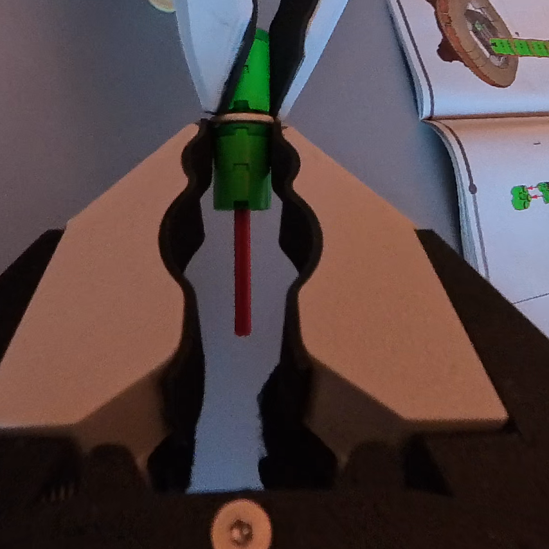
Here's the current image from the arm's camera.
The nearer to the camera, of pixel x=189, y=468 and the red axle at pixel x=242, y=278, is the red axle at pixel x=242, y=278.
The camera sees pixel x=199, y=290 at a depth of 0.20 m.
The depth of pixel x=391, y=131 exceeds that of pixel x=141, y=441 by 0.17 m.
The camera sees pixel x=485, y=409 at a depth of 0.07 m.
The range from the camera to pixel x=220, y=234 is 0.20 m.
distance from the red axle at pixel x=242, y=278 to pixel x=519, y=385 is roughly 0.08 m
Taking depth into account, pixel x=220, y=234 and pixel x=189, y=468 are 0.08 m apart.
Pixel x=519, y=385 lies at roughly 0.07 m from the camera.
